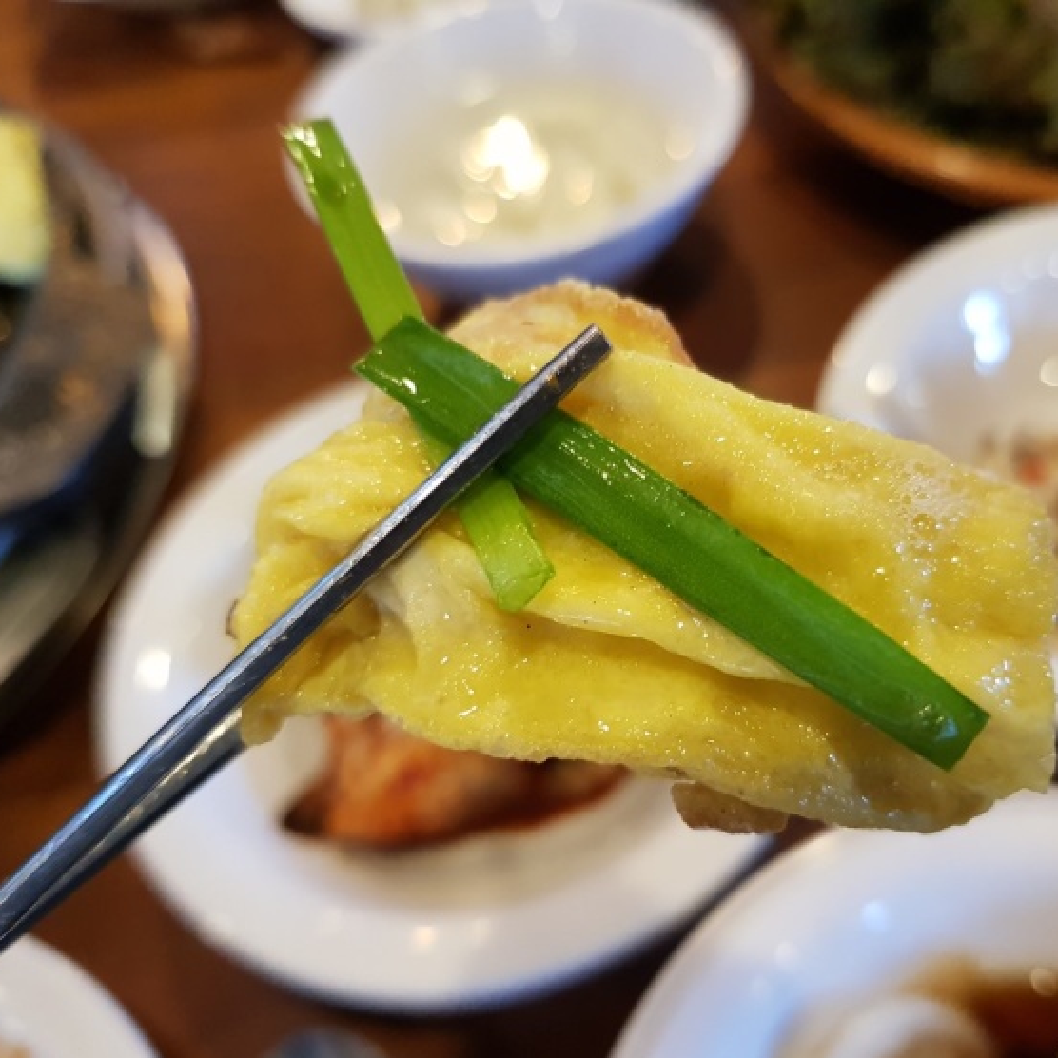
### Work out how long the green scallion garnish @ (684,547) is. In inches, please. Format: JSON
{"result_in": 3.1}

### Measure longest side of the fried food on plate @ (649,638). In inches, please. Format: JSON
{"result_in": 3.5}

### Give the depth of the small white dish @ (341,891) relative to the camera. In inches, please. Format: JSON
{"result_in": 9.9}

